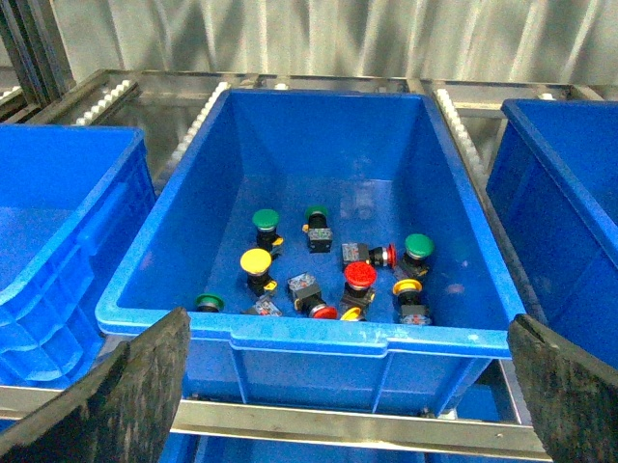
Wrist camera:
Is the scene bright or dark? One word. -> Bright
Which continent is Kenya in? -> Kenya is in Africa.
Find the distance between the yellow button at (256, 261) and the surface at (364, 130). Reply in plain English. -> About 34.8 centimetres apart.
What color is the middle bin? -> Bright blue
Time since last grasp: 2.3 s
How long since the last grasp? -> The last grasp was 2.3 s ago.
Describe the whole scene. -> A blue plastic bin holds a scattering of push-button parts with green, yellow and red tops. Parts of other blue bins are visible on either side, with metal rails around them. Dark gripper fingers reach in from the lower left and right edges.
